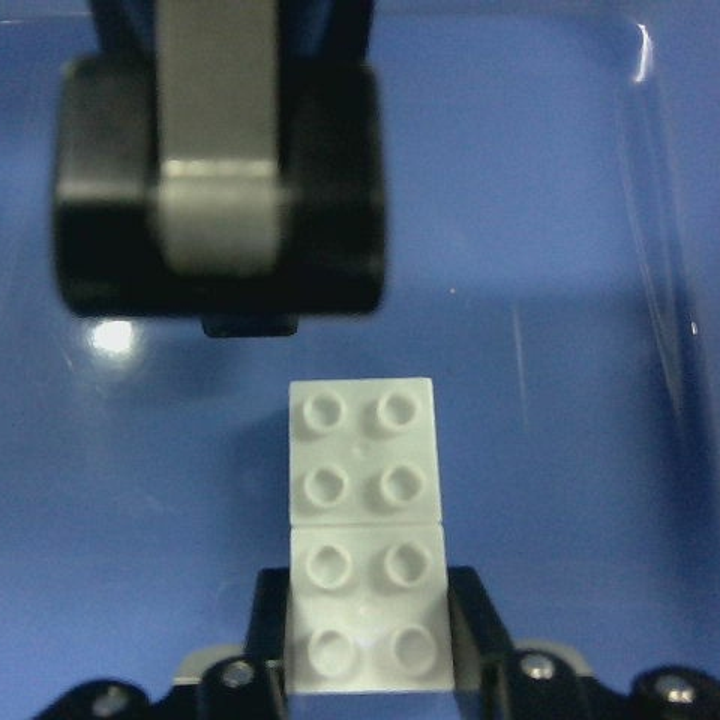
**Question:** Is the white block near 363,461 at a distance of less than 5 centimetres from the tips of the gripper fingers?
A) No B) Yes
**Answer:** B

